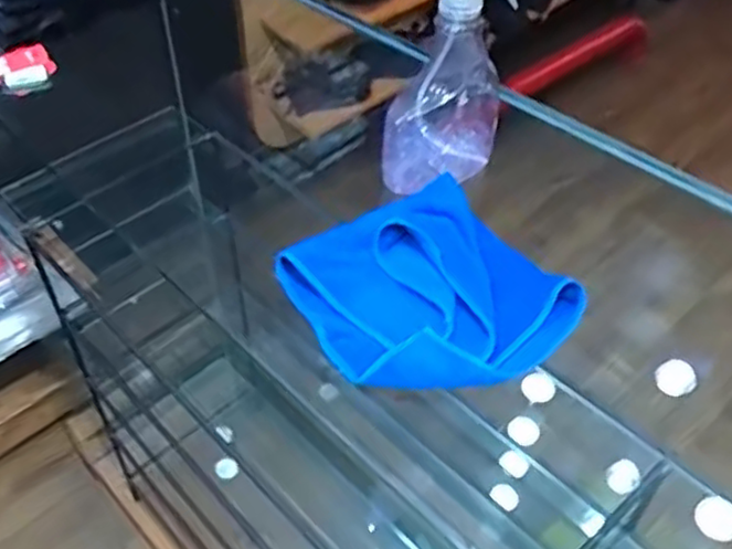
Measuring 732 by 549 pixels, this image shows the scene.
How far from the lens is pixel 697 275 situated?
2429 mm

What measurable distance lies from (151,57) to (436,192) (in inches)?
34.91

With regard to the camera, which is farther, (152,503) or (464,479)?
(464,479)

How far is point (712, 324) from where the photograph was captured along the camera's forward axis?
7.060 ft

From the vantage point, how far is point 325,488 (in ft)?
6.107

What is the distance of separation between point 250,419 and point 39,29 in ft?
3.923

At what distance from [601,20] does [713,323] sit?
1.185 m

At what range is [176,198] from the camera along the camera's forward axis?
1.386 m

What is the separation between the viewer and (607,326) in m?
2.133

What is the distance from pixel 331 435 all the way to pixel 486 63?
140.3 centimetres

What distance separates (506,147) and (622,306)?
0.564 meters

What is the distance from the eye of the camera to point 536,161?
226.7cm

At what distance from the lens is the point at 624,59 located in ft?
8.952

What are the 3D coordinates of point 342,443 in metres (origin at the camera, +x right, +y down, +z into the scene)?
(-0.059, 0.425, 1.881)

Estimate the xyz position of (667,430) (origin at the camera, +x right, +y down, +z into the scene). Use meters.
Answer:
(0.791, 0.410, 2.035)

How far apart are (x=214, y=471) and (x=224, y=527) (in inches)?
4.66

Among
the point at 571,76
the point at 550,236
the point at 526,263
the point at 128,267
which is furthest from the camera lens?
the point at 571,76

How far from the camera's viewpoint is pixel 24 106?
1.277 m

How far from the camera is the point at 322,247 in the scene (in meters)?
0.568

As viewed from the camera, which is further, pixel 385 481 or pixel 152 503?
pixel 385 481

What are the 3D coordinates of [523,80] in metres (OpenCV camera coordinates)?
(0.540, -0.669, 2.615)

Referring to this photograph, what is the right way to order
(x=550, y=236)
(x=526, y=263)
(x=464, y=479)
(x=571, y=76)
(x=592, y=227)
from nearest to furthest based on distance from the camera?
1. (x=526, y=263)
2. (x=464, y=479)
3. (x=550, y=236)
4. (x=592, y=227)
5. (x=571, y=76)

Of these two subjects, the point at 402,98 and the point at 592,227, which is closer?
the point at 402,98
